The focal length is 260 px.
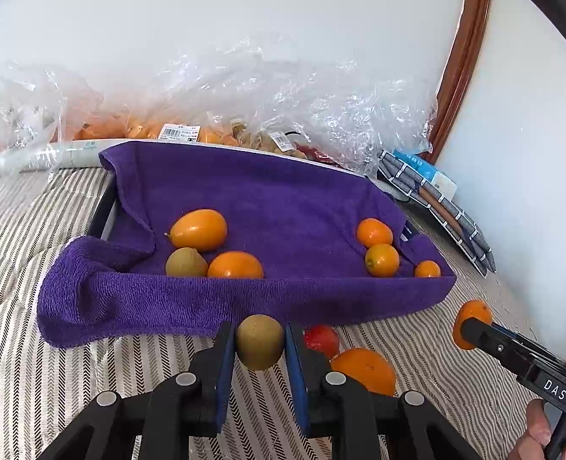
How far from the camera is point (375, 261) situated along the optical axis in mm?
227

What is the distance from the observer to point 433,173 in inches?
18.03

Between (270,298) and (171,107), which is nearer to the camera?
(270,298)

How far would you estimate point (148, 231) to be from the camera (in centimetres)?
18.1

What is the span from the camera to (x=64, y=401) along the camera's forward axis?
7.5 centimetres

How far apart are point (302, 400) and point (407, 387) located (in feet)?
0.450

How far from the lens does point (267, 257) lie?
0.694 ft

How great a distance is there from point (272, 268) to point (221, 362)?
0.123 meters

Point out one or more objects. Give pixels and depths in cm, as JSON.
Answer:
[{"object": "oval orange fruit", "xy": [199, 229], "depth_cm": 17.7}, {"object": "small red fruit", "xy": [321, 338], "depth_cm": 14.7}, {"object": "greenish-brown kiwi-like fruit", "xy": [258, 338], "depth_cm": 10.3}, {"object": "purple towel-lined tray", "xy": [263, 196], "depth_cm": 29.2}, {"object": "large orange", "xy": [363, 369], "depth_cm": 11.9}, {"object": "kiwi", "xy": [185, 263], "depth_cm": 14.7}]

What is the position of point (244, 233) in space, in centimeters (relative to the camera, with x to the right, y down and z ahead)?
(-3.4, 0.3, 22.8)

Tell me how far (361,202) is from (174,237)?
25.5 cm

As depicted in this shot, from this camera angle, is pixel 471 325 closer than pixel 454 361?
Yes

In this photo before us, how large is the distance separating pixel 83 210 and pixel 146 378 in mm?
172

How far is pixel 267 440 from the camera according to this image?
101mm

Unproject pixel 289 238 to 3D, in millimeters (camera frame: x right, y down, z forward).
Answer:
(6, 8, 243)

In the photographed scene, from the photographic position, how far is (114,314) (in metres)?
0.117

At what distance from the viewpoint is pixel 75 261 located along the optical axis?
0.337 feet

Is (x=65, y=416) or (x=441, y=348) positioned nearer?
(x=65, y=416)
